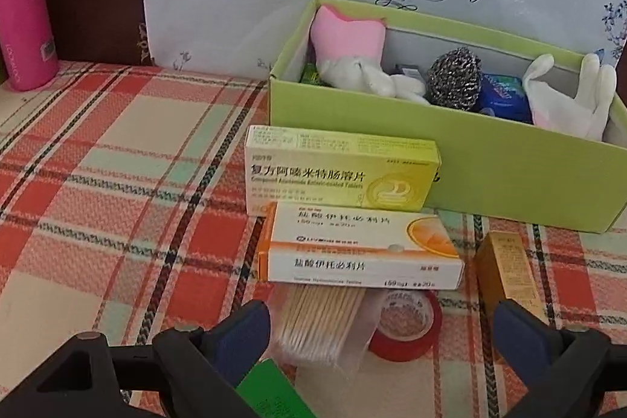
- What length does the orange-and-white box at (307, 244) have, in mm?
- 114mm.
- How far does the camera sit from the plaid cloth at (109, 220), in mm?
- 276mm.
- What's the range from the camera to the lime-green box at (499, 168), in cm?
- 30.5cm.
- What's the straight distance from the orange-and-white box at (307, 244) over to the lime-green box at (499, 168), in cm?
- 14.4cm.
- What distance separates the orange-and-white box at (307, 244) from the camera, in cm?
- 24.7cm.
